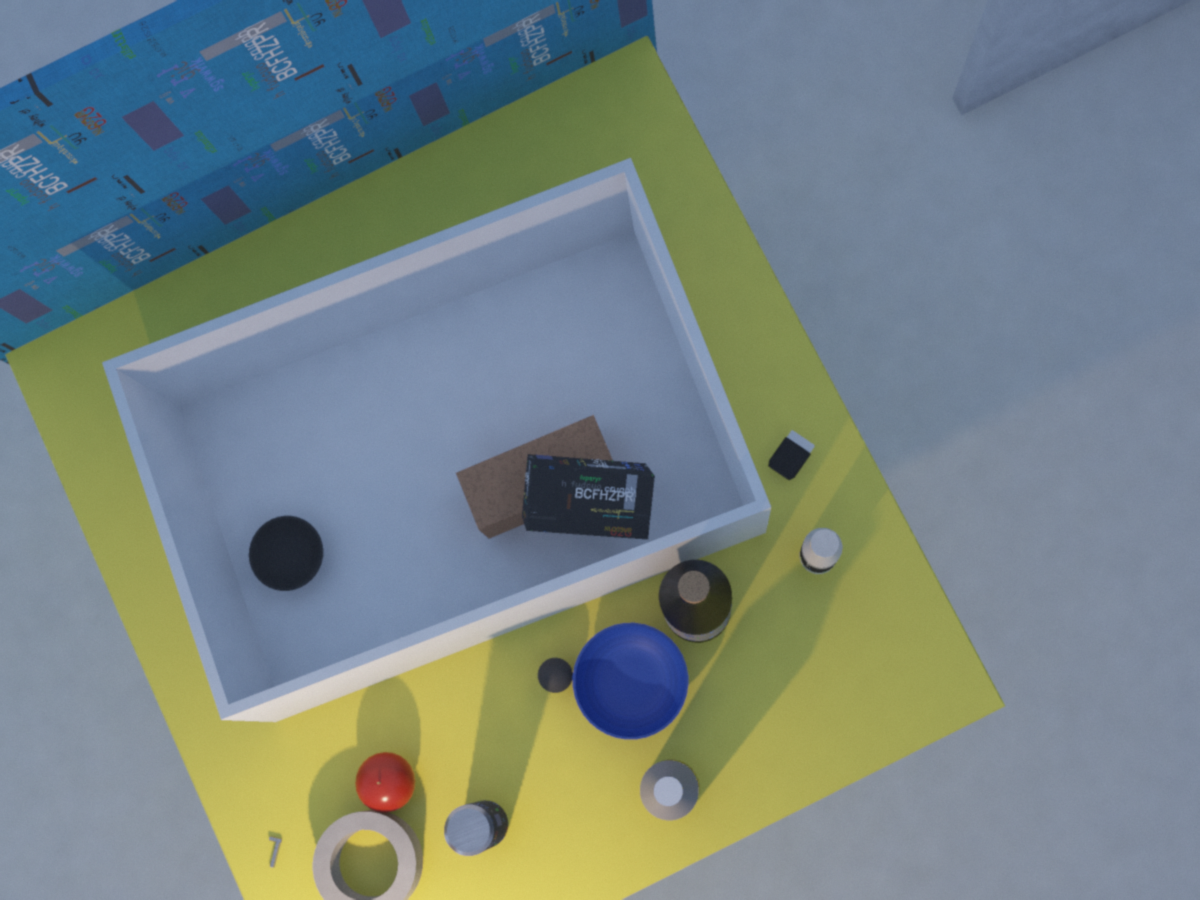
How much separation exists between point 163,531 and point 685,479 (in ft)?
1.923

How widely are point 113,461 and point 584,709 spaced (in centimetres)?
63.2

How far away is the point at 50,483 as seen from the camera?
2.873 meters

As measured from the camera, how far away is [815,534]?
184.6cm

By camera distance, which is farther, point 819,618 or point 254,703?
point 819,618

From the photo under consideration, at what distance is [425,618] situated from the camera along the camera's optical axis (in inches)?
78.03

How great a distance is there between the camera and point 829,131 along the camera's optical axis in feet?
9.450

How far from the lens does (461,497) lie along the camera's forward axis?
2.002 metres

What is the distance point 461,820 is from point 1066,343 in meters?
1.445

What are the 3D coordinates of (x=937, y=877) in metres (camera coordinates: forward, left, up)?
(2.672, -0.521, -0.660)

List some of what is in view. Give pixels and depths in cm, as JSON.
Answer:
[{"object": "bottle", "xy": [669, 789], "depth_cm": 180.9}, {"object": "bowl", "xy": [630, 681], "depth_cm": 195.3}]

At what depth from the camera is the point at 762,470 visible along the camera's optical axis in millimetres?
1986

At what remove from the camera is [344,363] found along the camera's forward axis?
203.8 cm

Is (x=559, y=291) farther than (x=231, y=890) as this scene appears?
No

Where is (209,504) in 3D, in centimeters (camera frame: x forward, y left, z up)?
(200.8, 45.3, -6.3)

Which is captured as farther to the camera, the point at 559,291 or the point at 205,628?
the point at 559,291

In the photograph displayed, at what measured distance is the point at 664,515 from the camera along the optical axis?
1982 millimetres

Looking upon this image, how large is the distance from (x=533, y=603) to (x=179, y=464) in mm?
452
